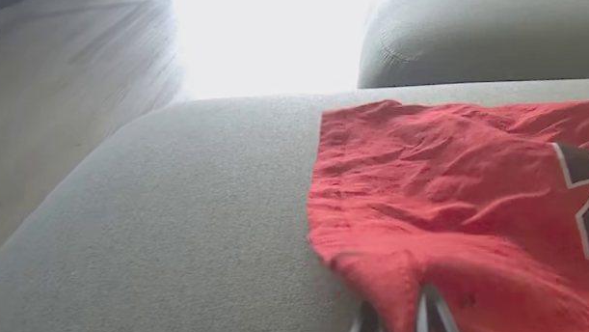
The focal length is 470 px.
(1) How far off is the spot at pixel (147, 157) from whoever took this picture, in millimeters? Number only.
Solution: 391
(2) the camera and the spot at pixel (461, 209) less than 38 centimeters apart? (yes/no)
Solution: Yes
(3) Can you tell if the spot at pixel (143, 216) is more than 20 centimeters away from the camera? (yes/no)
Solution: Yes
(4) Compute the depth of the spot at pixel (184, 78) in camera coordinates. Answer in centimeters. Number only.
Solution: 151.8
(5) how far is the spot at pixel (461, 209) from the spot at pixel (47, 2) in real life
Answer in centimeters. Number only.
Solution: 255.3
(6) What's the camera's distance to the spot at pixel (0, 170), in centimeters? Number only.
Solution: 121.3
